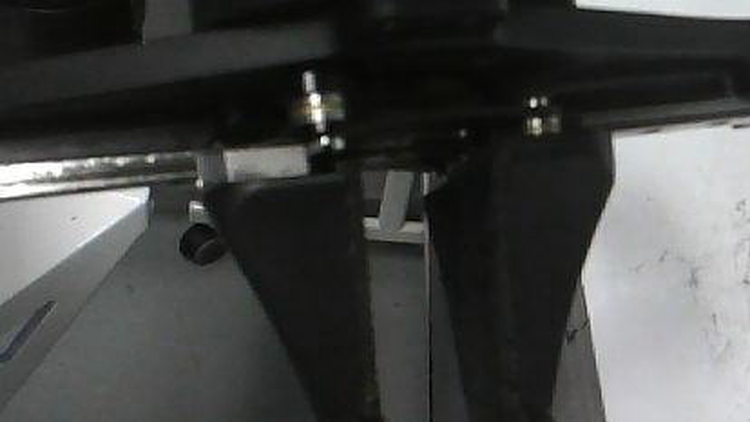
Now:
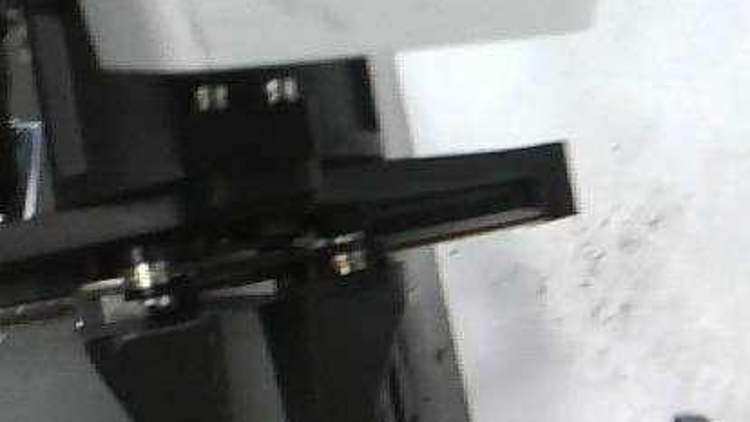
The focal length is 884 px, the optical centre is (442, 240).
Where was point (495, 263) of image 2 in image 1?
[643, 245]
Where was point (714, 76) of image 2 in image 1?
out of view
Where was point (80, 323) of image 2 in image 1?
moved
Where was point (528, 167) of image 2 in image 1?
moved
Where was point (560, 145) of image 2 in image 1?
moved
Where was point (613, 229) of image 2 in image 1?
out of view
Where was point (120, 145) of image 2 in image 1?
moved
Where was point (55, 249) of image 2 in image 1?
moved
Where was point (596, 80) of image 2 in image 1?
out of view
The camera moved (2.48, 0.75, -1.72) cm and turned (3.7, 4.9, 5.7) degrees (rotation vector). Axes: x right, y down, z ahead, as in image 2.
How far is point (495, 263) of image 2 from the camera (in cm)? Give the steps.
Same point in image 1: (643, 245)
Lens distortion: small
Without the rotation = (643, 245) rotated by (-3.7, -4.9, -5.7) degrees = (568, 286)
Parallax in x = 568 - 495 = 73 px
Pixels from centre = 568 - 442 = 126 px
Depth = (focal length × move right - pixels from centre × move ahead) / parallax = (884 × 2.48 - 126 × (-1.72)) / 73 = (2192.32 - (-216.72)) / 73 = 2409.04 / 73 = 33.0 cm
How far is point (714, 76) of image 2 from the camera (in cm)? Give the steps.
Same point in image 1: out of view, so can't triangulate
Depth by eye ≈ 30.8 cm
